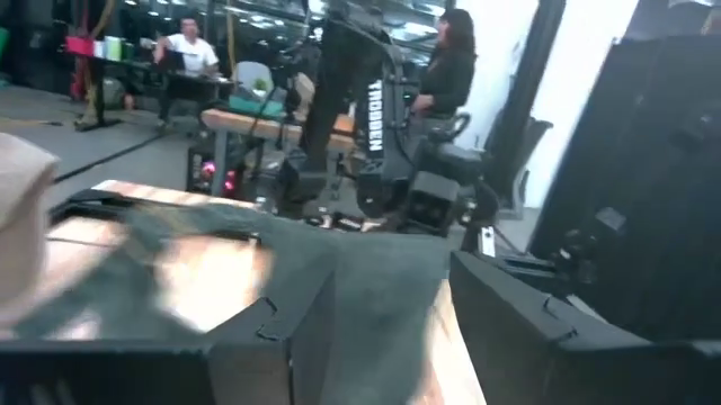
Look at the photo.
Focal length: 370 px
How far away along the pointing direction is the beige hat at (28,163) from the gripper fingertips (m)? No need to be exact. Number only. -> 0.24
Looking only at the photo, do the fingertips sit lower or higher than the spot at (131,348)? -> higher
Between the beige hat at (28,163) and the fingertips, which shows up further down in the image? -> the fingertips
